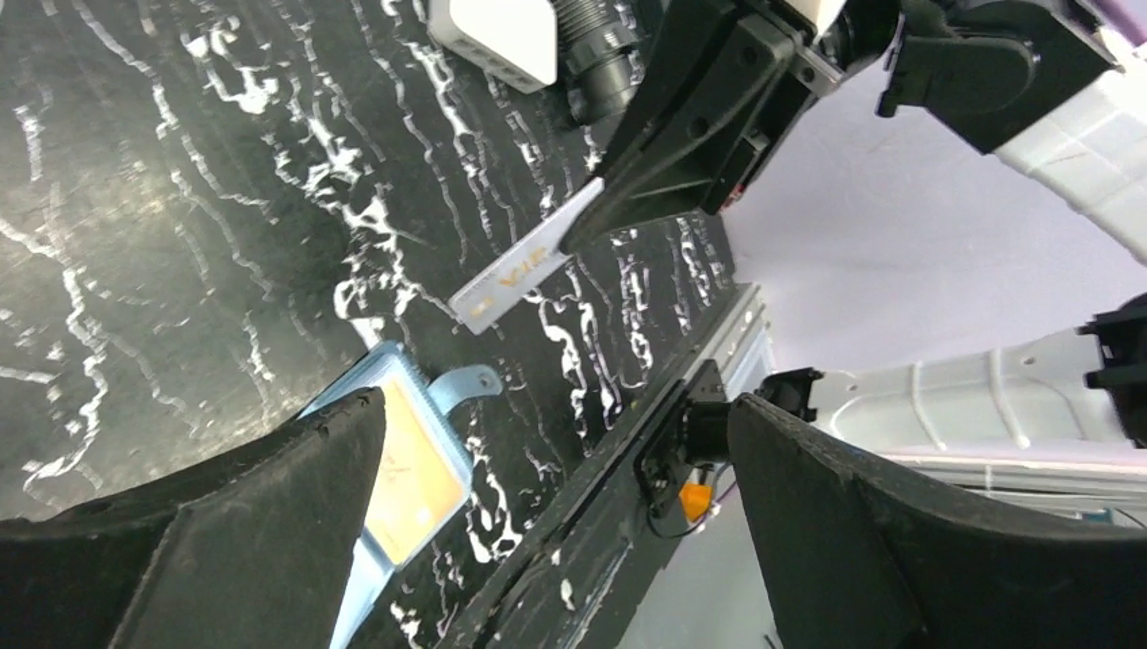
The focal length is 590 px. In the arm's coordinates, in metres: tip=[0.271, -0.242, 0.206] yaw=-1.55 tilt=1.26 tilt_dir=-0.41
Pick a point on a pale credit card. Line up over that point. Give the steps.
Pale credit card: at (532, 260)
Spot straight below the gripper: (218, 411)
Offset right in the image ≈ 0.080 m
Offset up in the image ≈ 0.069 m
Image right, in the arm's axes = (cos(yaw), sin(yaw)) = (cos(-1.55), sin(-1.55)) = (0.021, -1.000)
Image up, in the arm's axes = (-sin(yaw), cos(yaw)) = (1.000, 0.021)
Move = offset right * image right + offset up * image up = 0.080 * (0.021, -1.000) + 0.069 * (1.000, 0.021) = (0.071, -0.079) m
New position = tip + move = (0.271, -0.242) + (0.071, -0.079) = (0.342, -0.321) m
Length of the move = sqrt(0.071^2 + (-0.079)^2) = 0.106 m
Lined up to begin with (within 0.02 m)? 0.106 >= 0.02, so no
